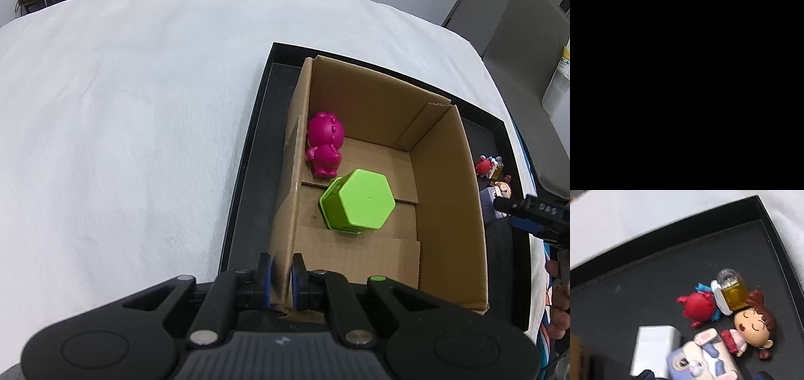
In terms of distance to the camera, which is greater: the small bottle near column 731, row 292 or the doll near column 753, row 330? The small bottle.
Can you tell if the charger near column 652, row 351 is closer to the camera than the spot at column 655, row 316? Yes.
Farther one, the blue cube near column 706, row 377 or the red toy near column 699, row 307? The red toy.
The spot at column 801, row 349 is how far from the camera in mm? Roughly 174 millimetres.
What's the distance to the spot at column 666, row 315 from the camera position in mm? Roughly 241 millimetres.
